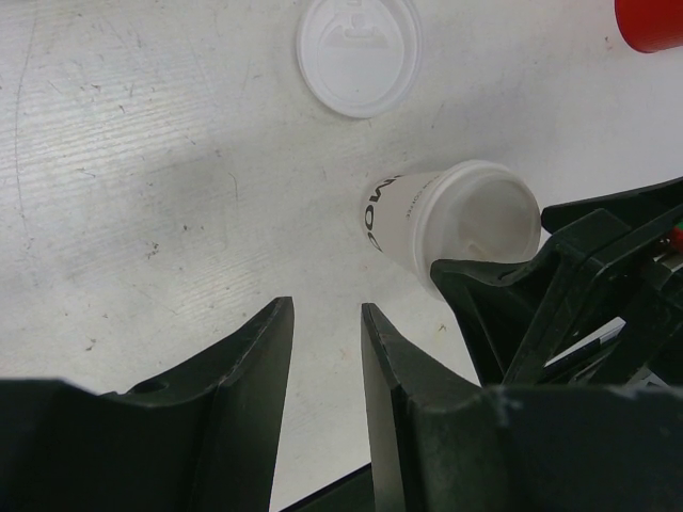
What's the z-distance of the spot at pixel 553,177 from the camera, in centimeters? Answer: 40.8
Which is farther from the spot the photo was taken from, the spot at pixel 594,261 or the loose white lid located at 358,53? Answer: loose white lid located at 358,53
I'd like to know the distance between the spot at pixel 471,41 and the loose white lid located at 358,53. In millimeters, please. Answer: 108
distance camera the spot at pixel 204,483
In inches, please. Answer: 2.5
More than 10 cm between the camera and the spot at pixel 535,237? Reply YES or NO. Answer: YES.
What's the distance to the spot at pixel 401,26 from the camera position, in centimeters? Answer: 30.7
